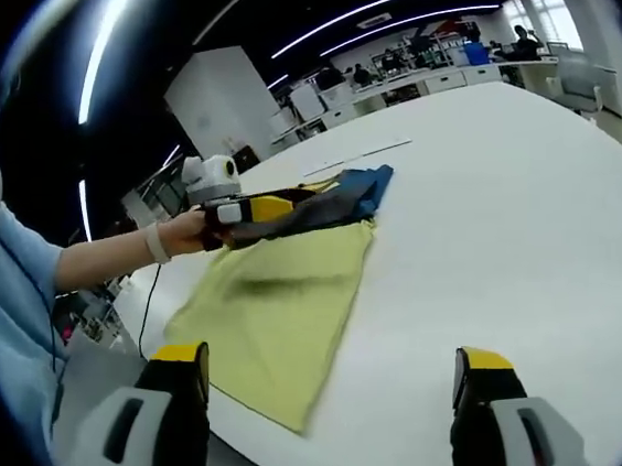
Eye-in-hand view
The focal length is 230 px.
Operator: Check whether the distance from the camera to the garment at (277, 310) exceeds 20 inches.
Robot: Nope.
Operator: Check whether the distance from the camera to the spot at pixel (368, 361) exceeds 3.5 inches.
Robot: Yep.
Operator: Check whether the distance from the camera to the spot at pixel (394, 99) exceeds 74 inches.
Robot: Yep.
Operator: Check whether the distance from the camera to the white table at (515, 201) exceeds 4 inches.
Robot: Yep.
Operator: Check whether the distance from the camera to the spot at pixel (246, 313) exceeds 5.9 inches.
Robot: Yep.
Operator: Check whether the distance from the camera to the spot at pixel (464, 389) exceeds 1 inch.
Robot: Yep.
